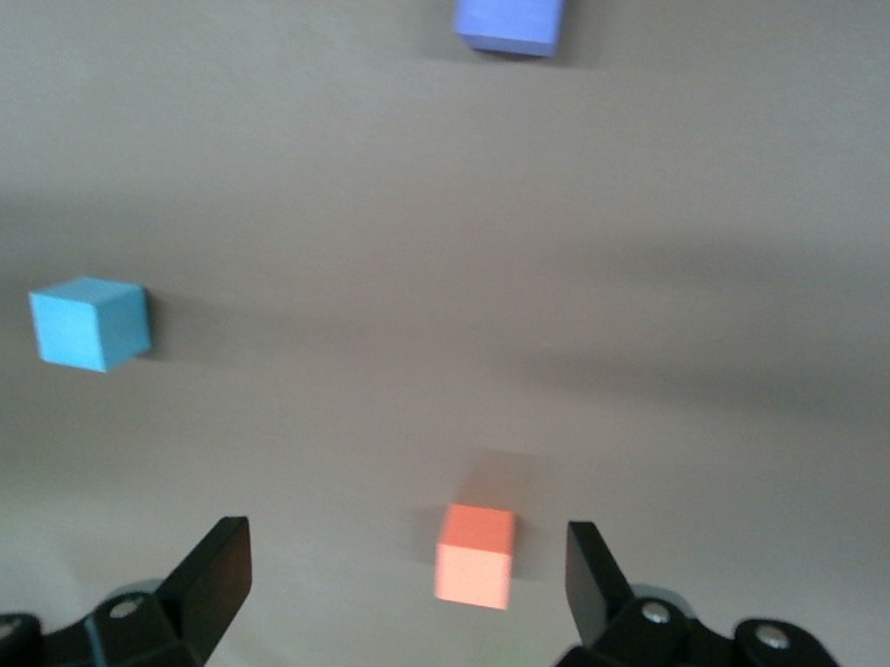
Which way would a fan aimed from the blue block at (91,320) at the orange block at (474,552) push the air, right or left as seen by the camera?
right
To stop the blue block at (91,320) from being pushed sideways into the orange block at (474,552), which side of the blue block at (91,320) should a stopper go on, right or left, as the camera sees it?
right
Using top-left origin pixel coordinates, which of the blue block at (91,320) or the orange block at (474,552) has the minimum vertical coordinate?
the blue block
Suppose the wrist-camera picture is spun 180 degrees. Of the blue block at (91,320) or the orange block at (474,552), which ends up closer to the image's bottom?
the blue block
